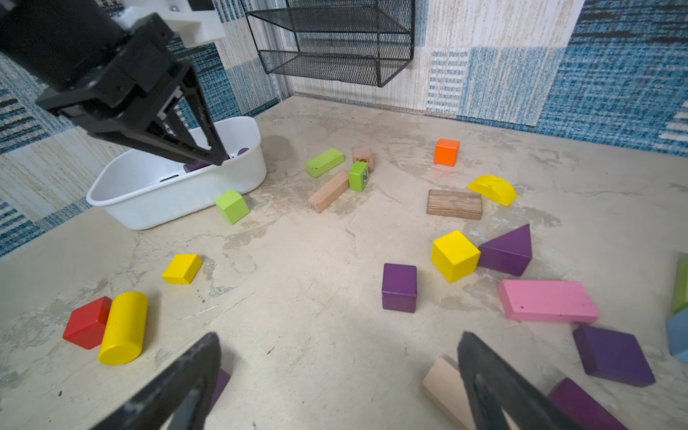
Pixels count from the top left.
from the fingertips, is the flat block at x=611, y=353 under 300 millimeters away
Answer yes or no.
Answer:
yes
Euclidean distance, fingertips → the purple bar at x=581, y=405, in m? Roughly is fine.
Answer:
0.18
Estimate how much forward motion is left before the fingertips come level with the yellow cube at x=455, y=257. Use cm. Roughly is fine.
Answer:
12
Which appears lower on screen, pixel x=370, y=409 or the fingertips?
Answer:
pixel x=370, y=409
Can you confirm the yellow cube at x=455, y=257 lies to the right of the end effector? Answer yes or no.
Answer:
yes
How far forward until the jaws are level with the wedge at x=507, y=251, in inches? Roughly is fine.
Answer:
5
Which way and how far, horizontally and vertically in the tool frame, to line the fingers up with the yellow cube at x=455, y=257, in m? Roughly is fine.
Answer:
right 0.11, then down 0.05
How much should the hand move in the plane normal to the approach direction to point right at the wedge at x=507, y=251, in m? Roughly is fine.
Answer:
right 0.15, then down 0.04
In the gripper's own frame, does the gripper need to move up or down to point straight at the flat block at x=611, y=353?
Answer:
down
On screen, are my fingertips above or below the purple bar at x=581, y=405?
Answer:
above
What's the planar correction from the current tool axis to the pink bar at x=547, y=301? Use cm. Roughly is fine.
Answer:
right 17, then down 6
